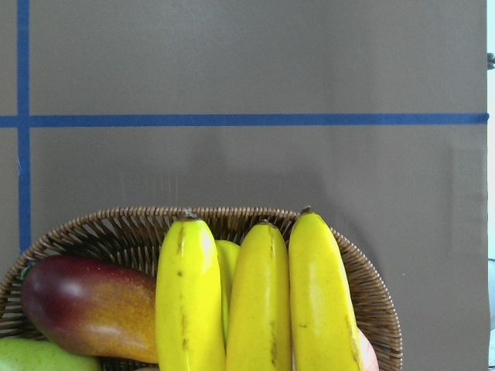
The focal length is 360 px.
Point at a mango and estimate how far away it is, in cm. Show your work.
Position in the image: (91, 305)
Opposite edges: (85, 355), (97, 259)
Span in the image = √((97 - 85)² + (355 - 259)²) = 97 px
True span ≈ 6.6 cm
Depth = focal length · true span / span in the image = 360 · 6.6 / 97 = 24.5 cm
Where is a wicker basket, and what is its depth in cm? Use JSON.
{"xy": [124, 236], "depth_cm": 28.7}
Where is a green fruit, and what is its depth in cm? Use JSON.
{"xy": [21, 355], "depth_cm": 24.4}
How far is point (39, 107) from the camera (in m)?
0.302
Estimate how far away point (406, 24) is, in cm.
31.3
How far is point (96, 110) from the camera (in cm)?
30.4
